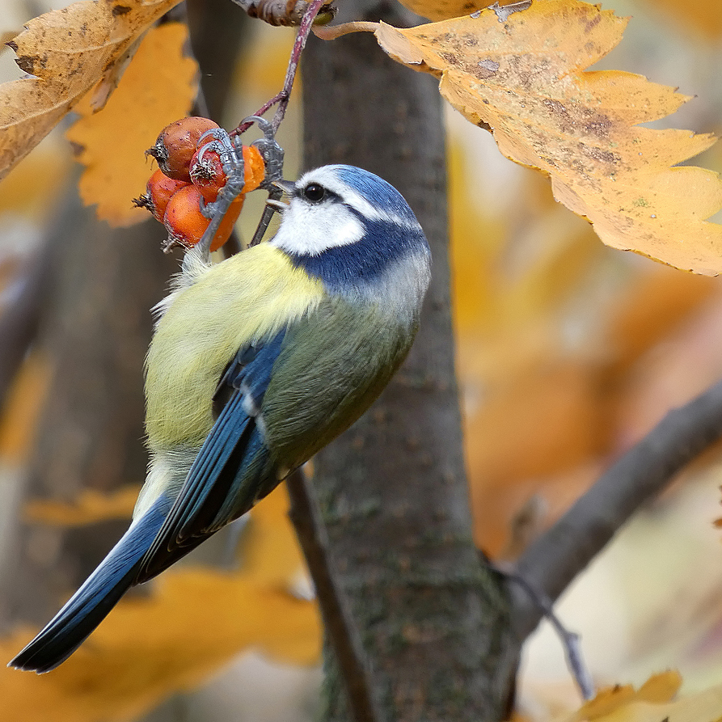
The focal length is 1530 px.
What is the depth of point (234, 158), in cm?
28.6
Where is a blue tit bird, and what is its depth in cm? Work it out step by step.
Pixel: (261, 373)
Endpoints: (41, 670), (394, 192)
Apparent span = √((394 - 41)² + (670 - 192)²) = 594 px
True span ≈ 12.5 cm
Distance from the camera = focal length · true span / apparent span = 1530 · 12.5 / 594 = 32.2 cm
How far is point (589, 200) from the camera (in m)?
0.225
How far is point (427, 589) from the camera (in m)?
0.340
